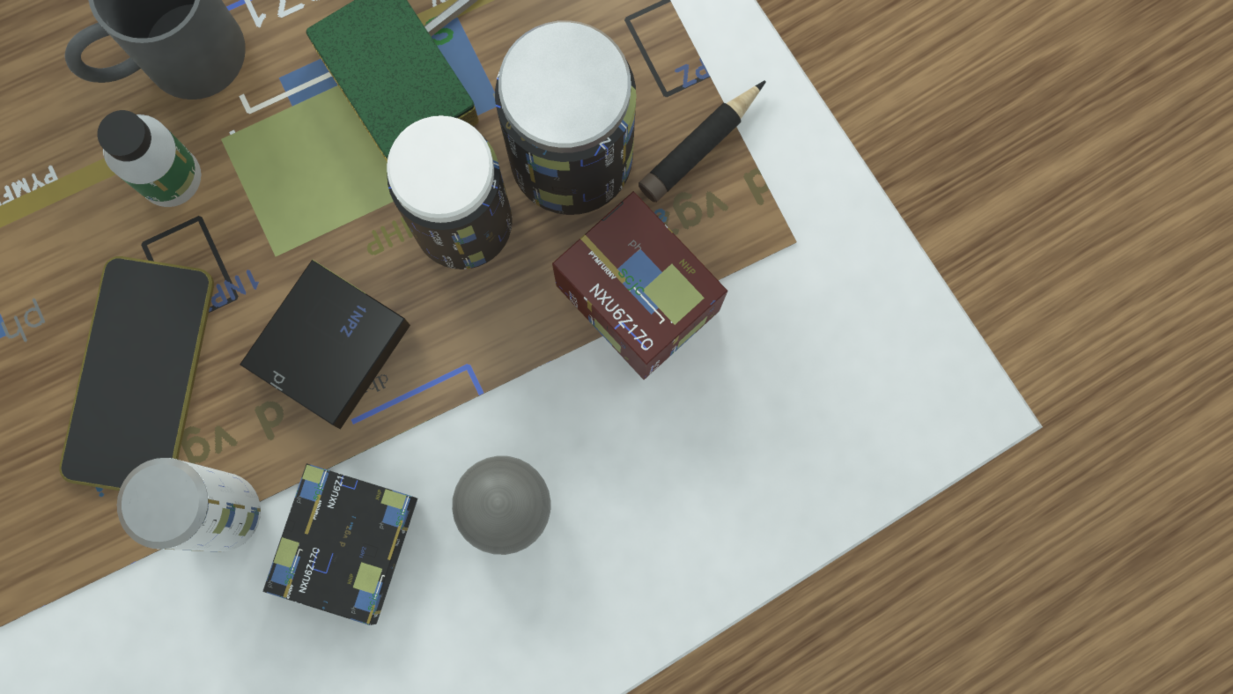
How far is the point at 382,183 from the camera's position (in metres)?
0.985

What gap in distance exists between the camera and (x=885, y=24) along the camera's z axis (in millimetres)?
1850

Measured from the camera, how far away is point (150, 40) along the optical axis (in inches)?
34.94

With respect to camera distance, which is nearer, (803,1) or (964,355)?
(964,355)

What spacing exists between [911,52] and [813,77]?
0.134m

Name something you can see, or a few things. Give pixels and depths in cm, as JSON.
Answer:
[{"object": "bottle", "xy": [149, 158], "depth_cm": 90.4}, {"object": "phone", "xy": [136, 370], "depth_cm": 95.5}]

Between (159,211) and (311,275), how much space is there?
0.418 feet

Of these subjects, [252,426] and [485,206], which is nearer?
[485,206]

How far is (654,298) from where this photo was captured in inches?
35.34

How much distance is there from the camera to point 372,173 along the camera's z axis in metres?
0.986

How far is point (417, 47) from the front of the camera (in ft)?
3.146

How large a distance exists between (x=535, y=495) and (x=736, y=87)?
1.074 ft

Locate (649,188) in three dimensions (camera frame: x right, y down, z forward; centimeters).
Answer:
(2.3, -10.9, 96.6)

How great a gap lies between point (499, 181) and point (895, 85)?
1090mm

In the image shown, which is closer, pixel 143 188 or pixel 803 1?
pixel 143 188

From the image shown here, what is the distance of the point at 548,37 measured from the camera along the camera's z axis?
84.1cm

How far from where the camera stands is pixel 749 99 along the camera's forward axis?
98.2 centimetres

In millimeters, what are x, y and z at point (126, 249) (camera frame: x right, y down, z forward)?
(-341, -68, 976)
